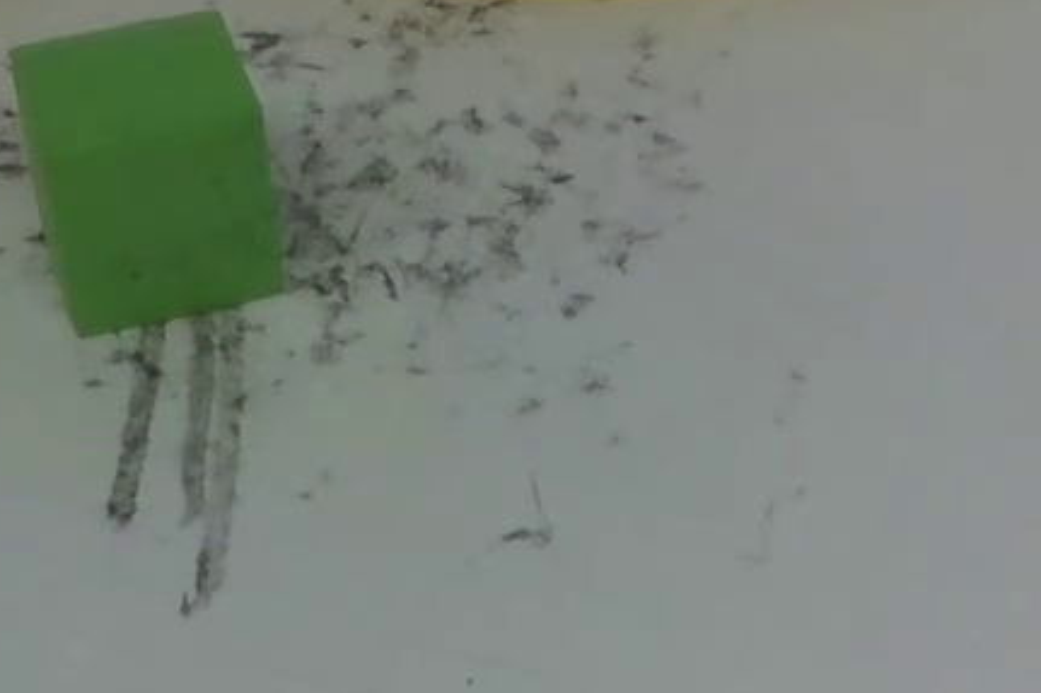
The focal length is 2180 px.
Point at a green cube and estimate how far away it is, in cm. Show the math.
Location: (141, 117)
Edge pixels: (123, 28), (181, 316)
Apparent size = sqrt((181 - 123)**2 + (316 - 28)**2) = 294 px
True size ~ 4.6 cm
Depth = focal length * true size / apparent size = 2180 * 4.6 / 294 = 34.1 cm
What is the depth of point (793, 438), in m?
0.319
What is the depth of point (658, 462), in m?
0.318
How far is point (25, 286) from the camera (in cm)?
36.1
